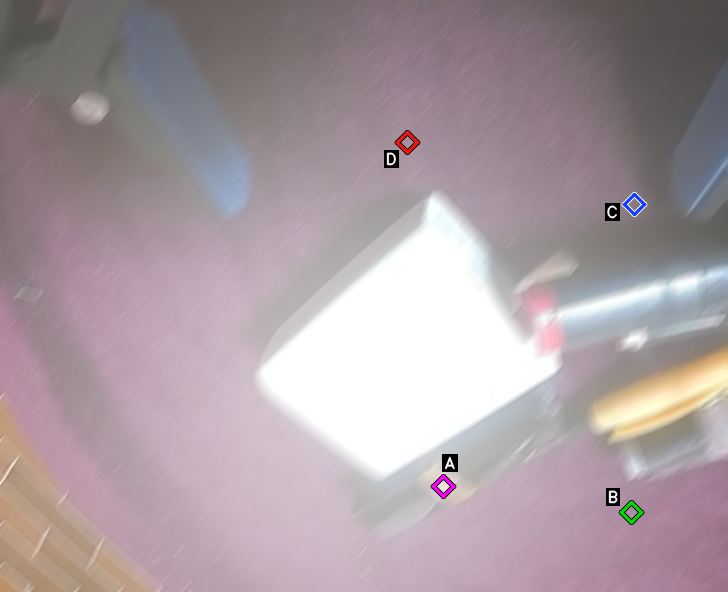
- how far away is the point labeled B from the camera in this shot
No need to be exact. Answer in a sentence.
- Relative to the camera, the point labeled B sits at a depth of 157 millimeters.
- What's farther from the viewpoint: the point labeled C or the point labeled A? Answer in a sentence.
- Of the two, the point labeled C and the point labeled A, the farther is the point labeled A.
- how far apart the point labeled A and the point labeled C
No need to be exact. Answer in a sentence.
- In the real scene, the point labeled A and the point labeled C are separated by 94 millimeters, point to point.
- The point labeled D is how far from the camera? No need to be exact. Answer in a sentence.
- The camera is separated from the point labeled D by 110 millimeters.
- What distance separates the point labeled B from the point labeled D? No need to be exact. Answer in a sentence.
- distance from the point labeled B to the point labeled D is roughly 155 millimeters
